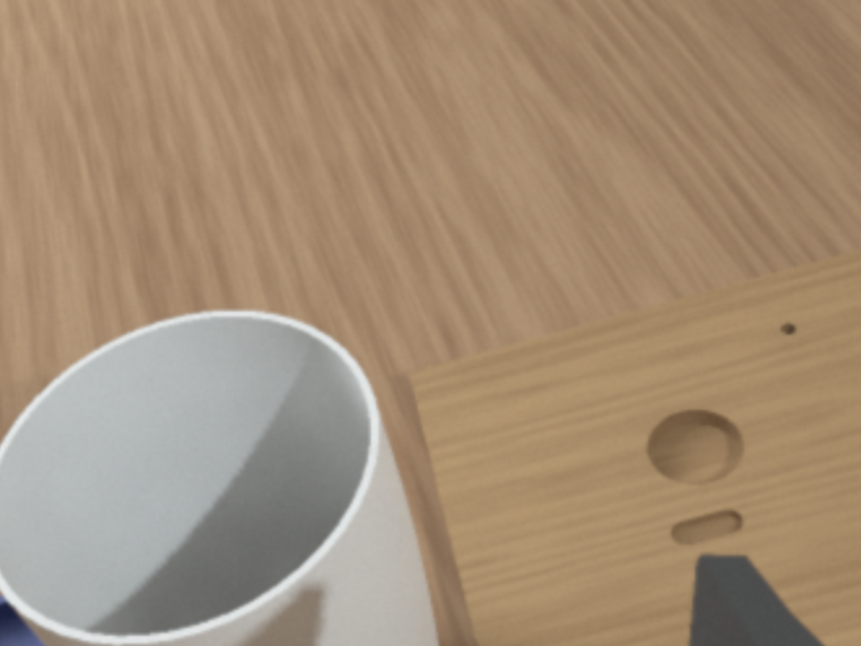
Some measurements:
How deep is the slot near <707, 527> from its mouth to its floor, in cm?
0.3

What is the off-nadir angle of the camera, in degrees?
45

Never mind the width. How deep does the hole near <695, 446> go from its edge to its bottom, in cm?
0.7

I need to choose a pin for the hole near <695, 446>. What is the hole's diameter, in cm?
2.7

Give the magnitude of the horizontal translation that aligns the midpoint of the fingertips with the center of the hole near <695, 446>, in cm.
16.1

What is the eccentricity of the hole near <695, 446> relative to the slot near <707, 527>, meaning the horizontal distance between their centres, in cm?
2.8

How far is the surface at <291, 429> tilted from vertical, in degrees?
2

